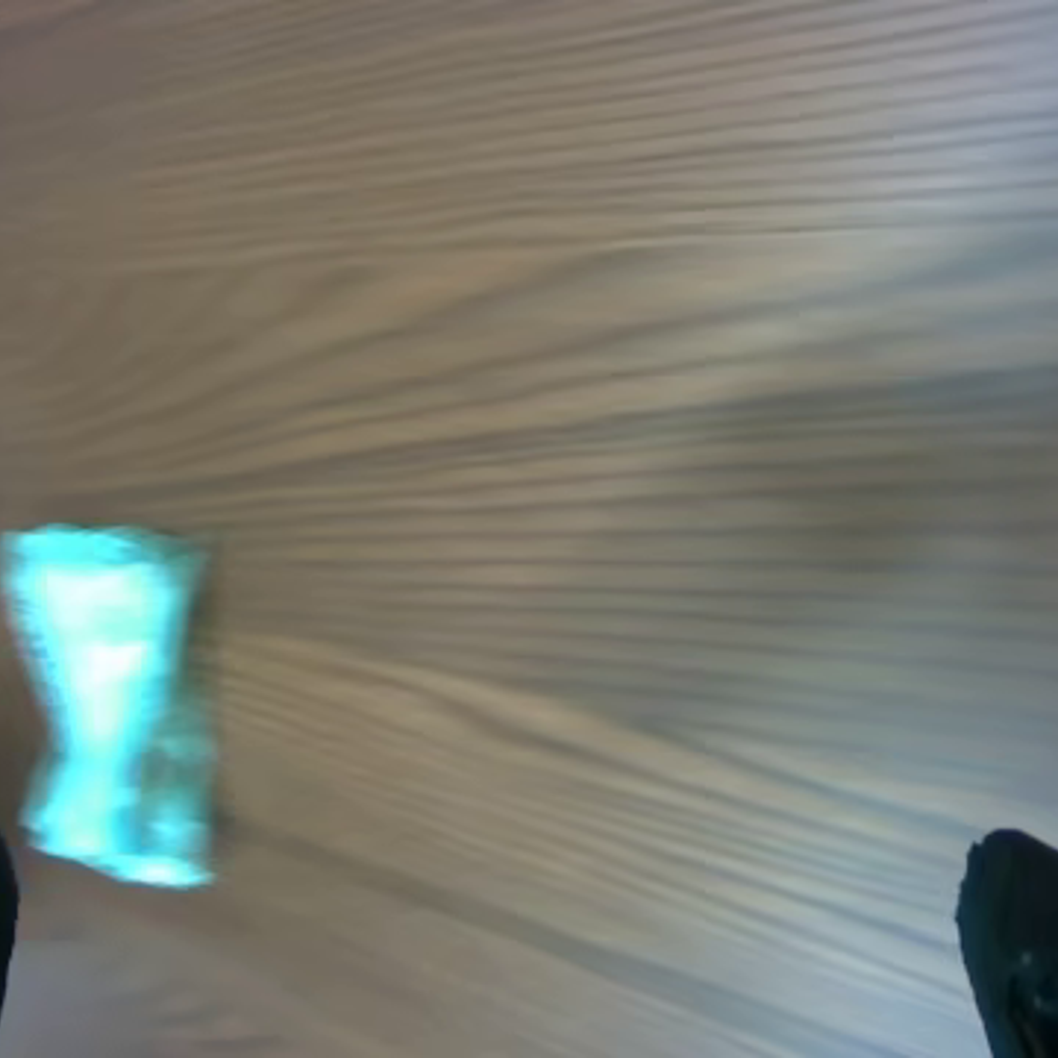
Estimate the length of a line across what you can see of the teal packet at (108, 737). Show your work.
Real size ≈ 12.2 cm
Edges: (103, 531), (113, 875)
Size in the image = √((113 − 103)² + (875 − 531)²) = 344 px
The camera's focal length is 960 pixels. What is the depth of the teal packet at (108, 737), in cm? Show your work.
Distance from the camera = focal length × real size / size in the image = 960 × 12.2 / 344 = 34.0 cm
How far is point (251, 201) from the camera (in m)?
0.30
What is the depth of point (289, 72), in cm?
27.9
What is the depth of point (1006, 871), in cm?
8.8
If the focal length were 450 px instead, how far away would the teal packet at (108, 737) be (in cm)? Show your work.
Distance from the camera = focal length × real size / size in the image = 450 × 12.2 / 344 = 16.0 cm
